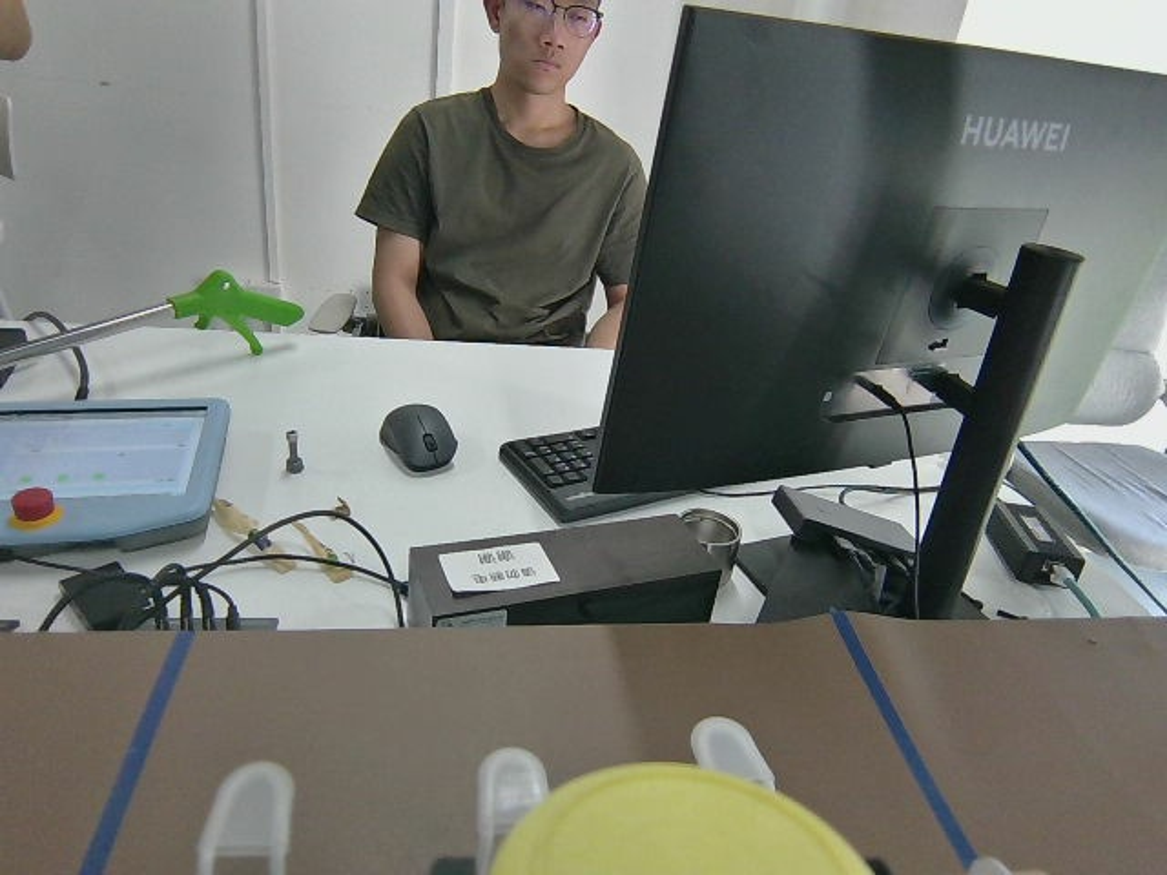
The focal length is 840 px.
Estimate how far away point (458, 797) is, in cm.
40.5
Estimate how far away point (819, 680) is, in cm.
50.3
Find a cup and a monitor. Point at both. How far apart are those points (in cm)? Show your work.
Cup: pixel (715, 529), depth ≈ 75.0 cm
Monitor: pixel (845, 172), depth ≈ 52.4 cm
Offset across the image ≈ 25.2 cm
Depth offset = 75.0 - 52.4 = 22.6 cm
Distance = √(offset across the image² + depth offset²) = √(25.2² + 22.6²) = 33.8 cm
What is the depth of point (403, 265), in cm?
145.8
